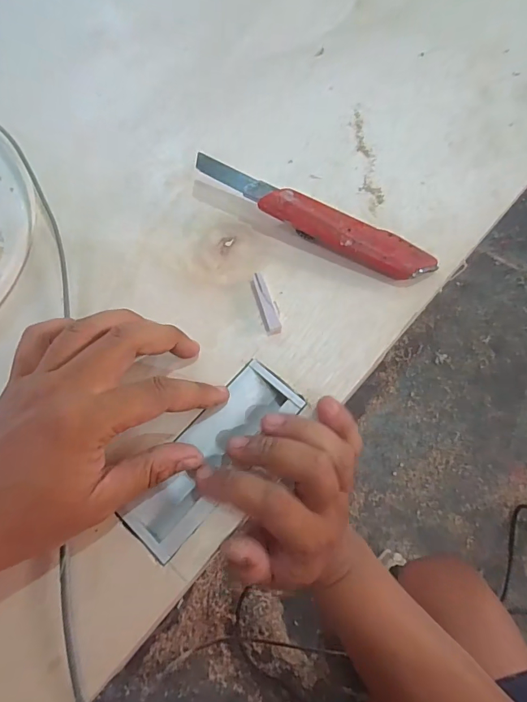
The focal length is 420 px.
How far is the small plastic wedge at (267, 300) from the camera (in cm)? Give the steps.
Edge pixels: (256, 272), (276, 334)
True span parallel to the image plane ≈ 4.6 cm
Apparent span = √((276 - 256)² + (334 - 272)²) = 65 px
Depth = focal length · true span / apparent span = 420 · 4.6 / 65 = 29.7 cm
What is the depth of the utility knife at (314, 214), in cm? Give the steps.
Edge pixels: (195, 167), (434, 271)
True span parallel to the image plane ≈ 19.8 cm
Apparent span = √((434 - 195)² + (271 - 167)²) = 261 px
Depth = focal length · true span / apparent span = 420 · 19.8 / 261 = 31.9 cm
